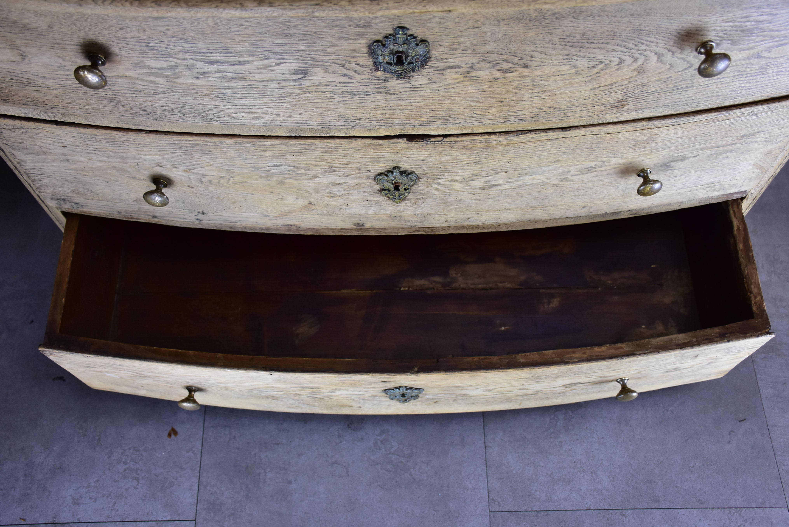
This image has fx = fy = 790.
Prompt: Would point column 555, row 328 be farther from the viewpoint than the decorative metal lock plate near column 400, row 53?
Response: Yes

Prompt: how far apart the decorative metal lock plate near column 400, row 53 and point column 688, row 33
Response: It comes to 348 mm.

Prompt: What distance separates point column 688, row 33 from the camera?
Response: The depth is 954 mm.

Prompt: Can you tell if point column 206, row 184 is more than 2000 mm away from the camera?
Response: No

Prompt: Point column 399, row 176 is how far from point column 555, row 328?
Response: About 466 mm.

